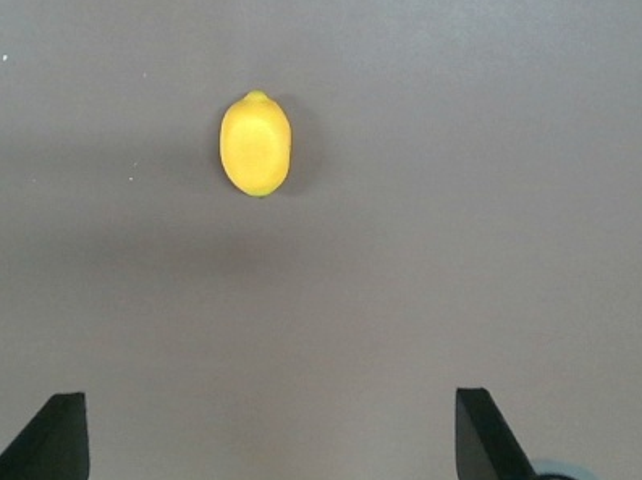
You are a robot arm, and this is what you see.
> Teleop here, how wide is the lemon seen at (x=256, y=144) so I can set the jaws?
I'd put it at 6.1 centimeters.
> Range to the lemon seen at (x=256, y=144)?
The camera is 51.9 centimeters from the lemon seen at (x=256, y=144).
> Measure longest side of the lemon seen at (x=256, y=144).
My estimate is 8.9 centimeters.
